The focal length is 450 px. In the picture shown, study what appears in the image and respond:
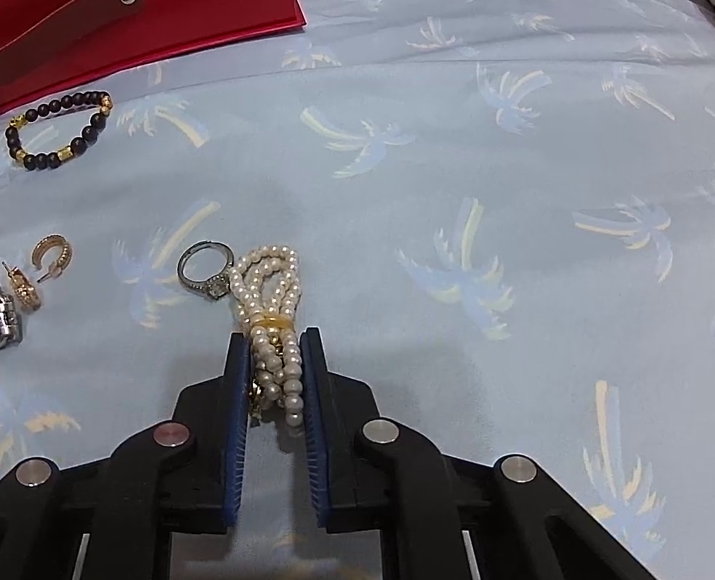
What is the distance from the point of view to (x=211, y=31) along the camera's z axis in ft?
0.749

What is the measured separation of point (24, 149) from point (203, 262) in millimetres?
143

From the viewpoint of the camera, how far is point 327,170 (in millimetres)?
174

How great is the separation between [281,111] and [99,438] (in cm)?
15.5

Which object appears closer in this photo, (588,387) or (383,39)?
(588,387)

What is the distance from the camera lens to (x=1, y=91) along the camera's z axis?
7.92 inches

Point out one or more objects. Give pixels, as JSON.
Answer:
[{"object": "pearl bracelet", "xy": [273, 308]}, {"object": "silver ring", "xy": [204, 268]}]

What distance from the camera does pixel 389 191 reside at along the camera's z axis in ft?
0.552

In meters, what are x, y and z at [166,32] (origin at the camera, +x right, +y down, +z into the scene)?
(-0.110, -0.153, 0.219)

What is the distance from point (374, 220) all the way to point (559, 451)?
0.328 feet

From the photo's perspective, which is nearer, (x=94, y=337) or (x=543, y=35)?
(x=94, y=337)

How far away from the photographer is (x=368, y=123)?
0.189 metres

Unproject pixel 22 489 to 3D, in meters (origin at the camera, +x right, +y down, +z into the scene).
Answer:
(-0.051, 0.035, 0.052)

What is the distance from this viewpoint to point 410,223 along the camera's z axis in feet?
0.522

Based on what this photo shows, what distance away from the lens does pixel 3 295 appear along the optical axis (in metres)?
0.127

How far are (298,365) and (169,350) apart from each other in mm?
48

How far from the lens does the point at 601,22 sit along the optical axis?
0.270 meters

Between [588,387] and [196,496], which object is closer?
[196,496]
